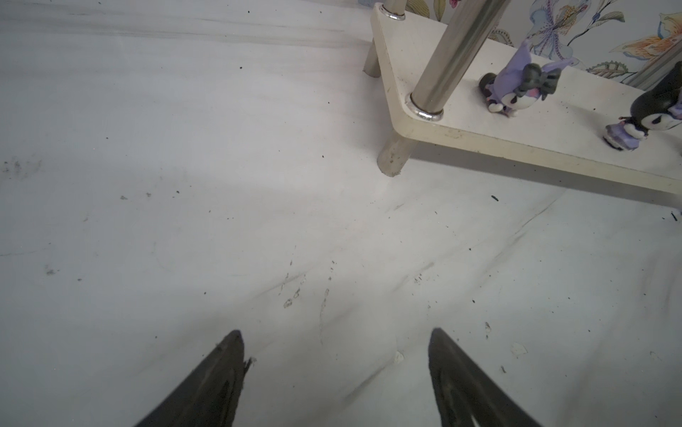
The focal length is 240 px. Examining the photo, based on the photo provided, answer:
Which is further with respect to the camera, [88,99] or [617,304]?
[617,304]

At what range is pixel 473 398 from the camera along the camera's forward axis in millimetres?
65

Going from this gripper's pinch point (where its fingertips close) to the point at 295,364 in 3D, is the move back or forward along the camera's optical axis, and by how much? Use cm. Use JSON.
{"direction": "forward", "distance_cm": 3.9}

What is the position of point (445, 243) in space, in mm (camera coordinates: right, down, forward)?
(91, 29, 203)

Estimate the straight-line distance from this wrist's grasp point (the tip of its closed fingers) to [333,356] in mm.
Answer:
54

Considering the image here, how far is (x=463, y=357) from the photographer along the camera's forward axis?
0.08 meters

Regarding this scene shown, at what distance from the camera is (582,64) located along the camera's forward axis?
58.8 centimetres

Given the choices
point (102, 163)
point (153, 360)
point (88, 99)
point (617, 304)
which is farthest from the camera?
point (617, 304)

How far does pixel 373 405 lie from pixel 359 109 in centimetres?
24.8

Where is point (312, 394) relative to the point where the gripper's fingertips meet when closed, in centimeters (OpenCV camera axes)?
(-1.3, 4.2, 3.4)

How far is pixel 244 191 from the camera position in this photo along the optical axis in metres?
0.18

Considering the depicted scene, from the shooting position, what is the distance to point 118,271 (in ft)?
0.44

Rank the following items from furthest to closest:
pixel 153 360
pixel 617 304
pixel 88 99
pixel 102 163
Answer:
1. pixel 617 304
2. pixel 88 99
3. pixel 102 163
4. pixel 153 360

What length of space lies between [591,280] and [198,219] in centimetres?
34.3

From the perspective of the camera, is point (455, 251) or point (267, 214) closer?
point (267, 214)

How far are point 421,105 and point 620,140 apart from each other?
212 mm

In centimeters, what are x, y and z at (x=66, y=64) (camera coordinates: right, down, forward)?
(-22.7, -11.2, 20.0)

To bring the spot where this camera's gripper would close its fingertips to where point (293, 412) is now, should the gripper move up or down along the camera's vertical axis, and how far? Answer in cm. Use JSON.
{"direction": "down", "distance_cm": 4.7}

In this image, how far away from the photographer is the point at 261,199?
0.18 metres

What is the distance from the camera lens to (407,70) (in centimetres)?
20.4

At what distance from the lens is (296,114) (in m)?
0.24

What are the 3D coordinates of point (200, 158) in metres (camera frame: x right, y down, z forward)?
(-0.107, -0.035, 0.186)

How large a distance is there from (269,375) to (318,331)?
3.3cm

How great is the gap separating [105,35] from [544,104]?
0.44 meters

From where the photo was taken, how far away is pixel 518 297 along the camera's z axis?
0.19 m

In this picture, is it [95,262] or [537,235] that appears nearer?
[95,262]

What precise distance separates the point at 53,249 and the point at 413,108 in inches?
9.15
